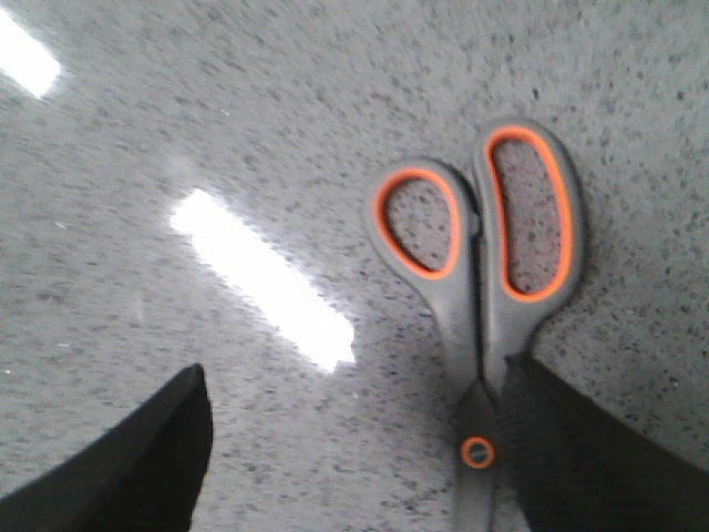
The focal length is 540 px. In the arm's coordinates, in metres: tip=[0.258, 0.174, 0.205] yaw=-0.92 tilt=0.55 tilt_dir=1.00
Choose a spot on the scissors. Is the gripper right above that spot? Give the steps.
Scissors: pixel (489, 320)
Spot straight below the gripper: (410, 373)
Offset right in the image ≈ 0.030 m
Offset up in the image ≈ 0.018 m
Image right, in the arm's axes = (cos(yaw), sin(yaw)) = (cos(-0.92), sin(-0.92)) = (0.606, -0.796)
Image up, in the arm's axes = (-sin(yaw), cos(yaw)) = (0.796, 0.606)
Move = offset right × image right + offset up × image up = 0.030 × (0.606, -0.796) + 0.018 × (0.796, 0.606) = (0.033, -0.013) m
Goal = tip + move = (0.258, 0.174) + (0.033, -0.013) = (0.291, 0.161) m
Distance to move = √(0.033² + (-0.013)²) = 0.035 m
Lined up (within 0.02 m)? 0.035 ≥ 0.02, so no
